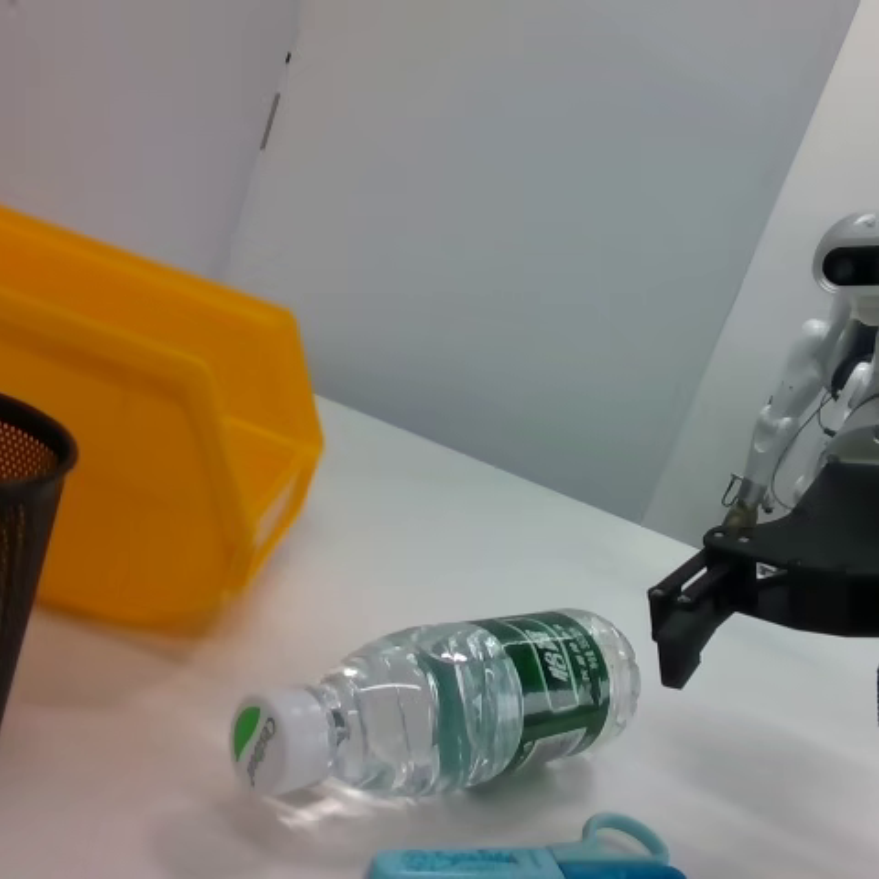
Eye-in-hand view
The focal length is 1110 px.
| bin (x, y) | (123,460) |
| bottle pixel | (442,704) |
